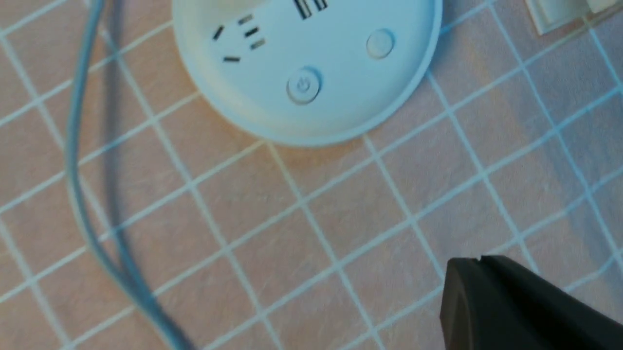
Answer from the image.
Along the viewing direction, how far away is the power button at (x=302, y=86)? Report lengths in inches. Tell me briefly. About 8.3 inches from the camera.
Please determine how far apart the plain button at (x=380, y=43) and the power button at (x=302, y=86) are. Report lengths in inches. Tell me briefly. Around 1.7 inches.
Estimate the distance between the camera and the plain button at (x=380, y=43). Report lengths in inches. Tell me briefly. The depth is 8.4 inches.
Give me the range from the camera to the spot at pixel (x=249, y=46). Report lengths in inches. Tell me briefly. About 8.3 inches from the camera.
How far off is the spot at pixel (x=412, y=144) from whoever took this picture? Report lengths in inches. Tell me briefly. Roughly 9.7 inches.
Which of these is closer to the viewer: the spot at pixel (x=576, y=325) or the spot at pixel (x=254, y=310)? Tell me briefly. The spot at pixel (x=576, y=325) is closer to the camera.
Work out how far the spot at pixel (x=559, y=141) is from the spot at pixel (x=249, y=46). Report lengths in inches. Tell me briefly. Estimated: 7.1 inches.
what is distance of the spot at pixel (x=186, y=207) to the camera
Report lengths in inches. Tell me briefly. The spot at pixel (x=186, y=207) sits about 9.4 inches away.
